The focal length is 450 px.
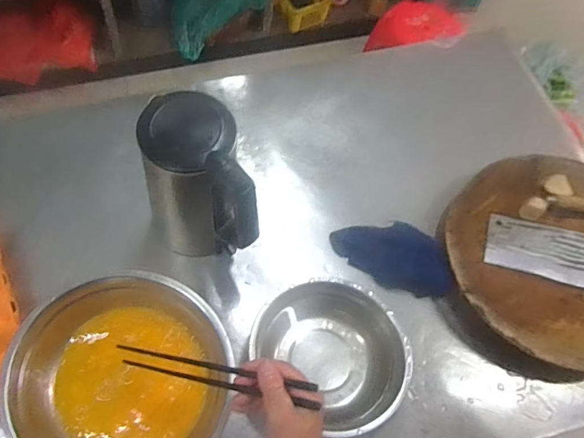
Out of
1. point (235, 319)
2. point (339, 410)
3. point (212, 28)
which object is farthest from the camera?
point (212, 28)

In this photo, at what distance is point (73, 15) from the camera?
5.593 feet

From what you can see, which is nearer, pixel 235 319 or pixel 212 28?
pixel 235 319

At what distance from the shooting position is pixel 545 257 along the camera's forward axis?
2.671ft

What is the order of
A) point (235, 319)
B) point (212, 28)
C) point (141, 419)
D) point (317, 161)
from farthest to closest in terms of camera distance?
point (212, 28), point (317, 161), point (235, 319), point (141, 419)

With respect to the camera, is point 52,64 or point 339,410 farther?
point 52,64

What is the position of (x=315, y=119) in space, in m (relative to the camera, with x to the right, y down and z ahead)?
(0.039, -0.193, 0.955)

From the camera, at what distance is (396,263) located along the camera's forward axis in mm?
803

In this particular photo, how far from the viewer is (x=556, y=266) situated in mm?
808

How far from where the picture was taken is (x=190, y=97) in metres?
0.593

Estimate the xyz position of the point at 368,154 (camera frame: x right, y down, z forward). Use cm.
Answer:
(13.9, -11.8, 91.9)

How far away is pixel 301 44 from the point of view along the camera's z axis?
2237 mm

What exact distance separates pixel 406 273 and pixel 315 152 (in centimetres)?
29.1

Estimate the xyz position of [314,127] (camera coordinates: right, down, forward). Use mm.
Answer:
(38, -176, 943)

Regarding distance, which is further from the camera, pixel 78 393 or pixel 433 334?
pixel 433 334

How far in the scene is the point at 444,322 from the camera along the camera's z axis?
78.1 centimetres

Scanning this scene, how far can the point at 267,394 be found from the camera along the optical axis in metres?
0.437

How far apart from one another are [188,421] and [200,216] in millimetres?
321

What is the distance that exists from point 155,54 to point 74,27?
13.82 inches

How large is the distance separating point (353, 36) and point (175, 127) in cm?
192.2

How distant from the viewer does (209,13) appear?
6.205 feet

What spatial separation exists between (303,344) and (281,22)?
1.771 meters

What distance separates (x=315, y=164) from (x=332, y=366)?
0.386 m
